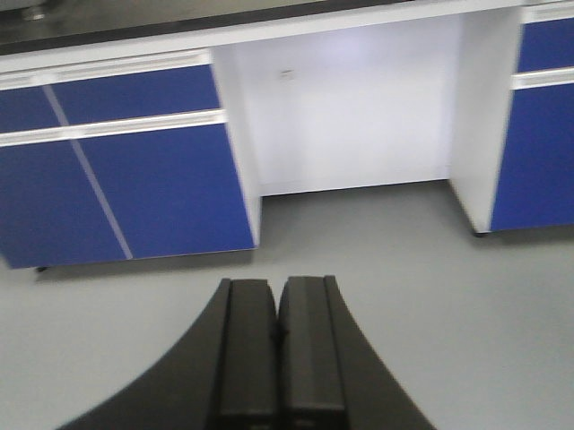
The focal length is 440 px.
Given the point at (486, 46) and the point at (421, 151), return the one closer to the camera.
Between the point at (421, 151) and the point at (486, 46), the nearer to the camera turns out to be the point at (486, 46).

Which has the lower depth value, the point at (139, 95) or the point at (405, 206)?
Between the point at (405, 206) and the point at (139, 95), the nearer to the camera turns out to be the point at (139, 95).

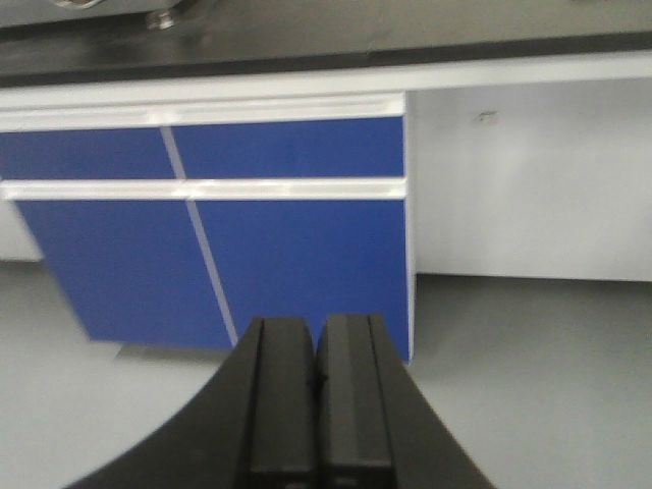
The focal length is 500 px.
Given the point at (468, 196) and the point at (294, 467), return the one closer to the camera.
Between the point at (294, 467) and the point at (468, 196), the nearer to the camera turns out to be the point at (294, 467).

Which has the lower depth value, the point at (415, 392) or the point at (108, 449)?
Between the point at (108, 449) and the point at (415, 392), the nearer to the camera turns out to be the point at (415, 392).

